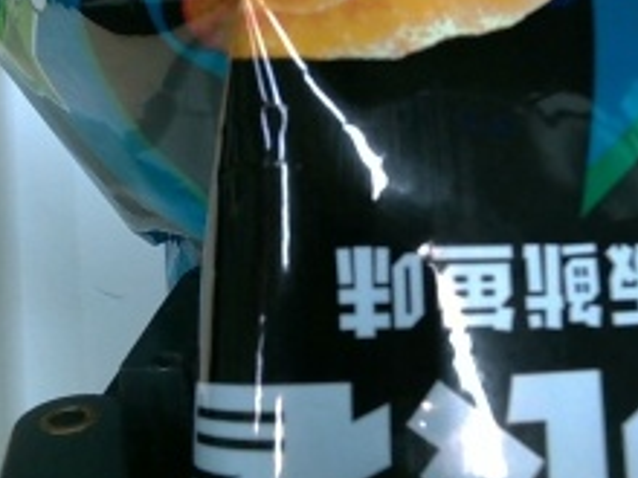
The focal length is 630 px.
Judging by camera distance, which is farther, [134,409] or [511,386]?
[134,409]

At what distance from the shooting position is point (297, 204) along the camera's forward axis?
60mm

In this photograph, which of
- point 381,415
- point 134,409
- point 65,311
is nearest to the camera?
point 381,415

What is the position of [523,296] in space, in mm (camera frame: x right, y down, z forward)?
(20, 6, 60)

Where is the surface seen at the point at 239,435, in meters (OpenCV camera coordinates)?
(-0.008, 0.019, 0.059)

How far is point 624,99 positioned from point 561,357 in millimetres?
27

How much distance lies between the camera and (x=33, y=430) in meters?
0.074

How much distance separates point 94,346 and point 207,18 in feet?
0.454

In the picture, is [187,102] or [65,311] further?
[65,311]

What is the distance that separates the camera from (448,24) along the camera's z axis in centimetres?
6.2

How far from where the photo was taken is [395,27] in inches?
2.43

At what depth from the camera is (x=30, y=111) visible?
198mm

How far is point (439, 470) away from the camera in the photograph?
0.193ft

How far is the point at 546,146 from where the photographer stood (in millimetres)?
62

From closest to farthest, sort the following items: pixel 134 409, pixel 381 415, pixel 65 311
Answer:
pixel 381 415 < pixel 134 409 < pixel 65 311

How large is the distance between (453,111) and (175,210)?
5.3cm

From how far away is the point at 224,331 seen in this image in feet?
0.200

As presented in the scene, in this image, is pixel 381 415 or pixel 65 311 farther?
pixel 65 311

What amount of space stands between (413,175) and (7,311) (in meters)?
0.155

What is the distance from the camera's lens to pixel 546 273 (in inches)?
2.39

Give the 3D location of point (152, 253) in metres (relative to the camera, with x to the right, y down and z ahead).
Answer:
(-0.050, 0.005, 0.192)

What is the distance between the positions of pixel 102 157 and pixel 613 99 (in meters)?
0.071
